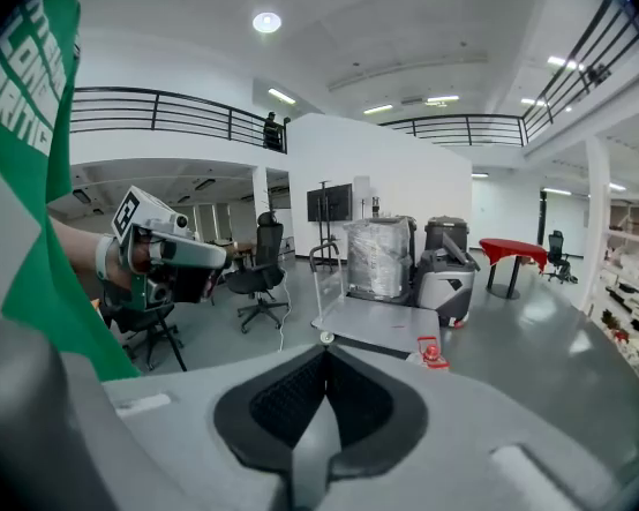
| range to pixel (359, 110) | 5.58 meters |
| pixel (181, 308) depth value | 2.24 meters |
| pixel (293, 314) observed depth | 2.02 meters |
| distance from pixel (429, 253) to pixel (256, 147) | 3.87 meters |
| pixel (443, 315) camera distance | 1.44 meters |
